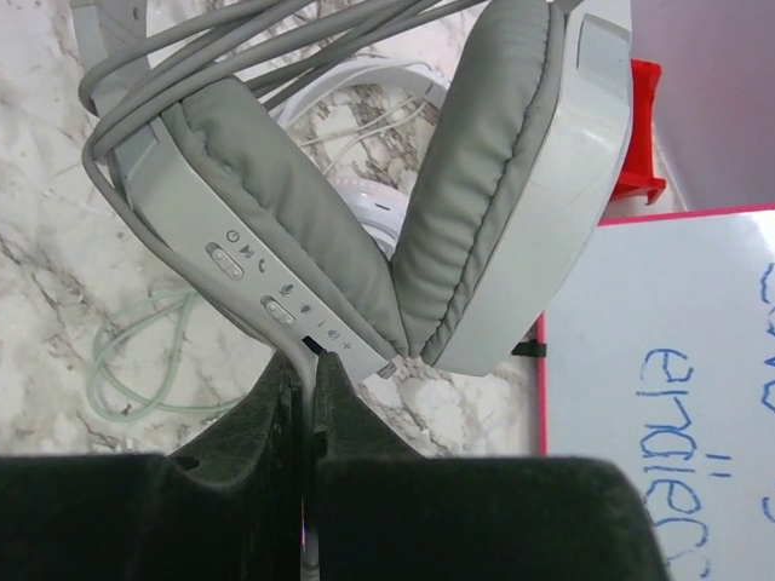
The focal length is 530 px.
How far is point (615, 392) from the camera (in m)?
0.458
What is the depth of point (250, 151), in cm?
14.9
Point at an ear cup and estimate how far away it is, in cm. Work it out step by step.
Location: (240, 151)
Opposite edges: (191, 96), (405, 339)
Span in pixels = sqrt((405 - 191)^2 + (339 - 96)^2) = 324 px
Actual span: about 9.9 cm
Distance from the camera = focal length * actual span / span in pixels = 530 * 9.9 / 324 = 16.2 cm
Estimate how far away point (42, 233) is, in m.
0.405
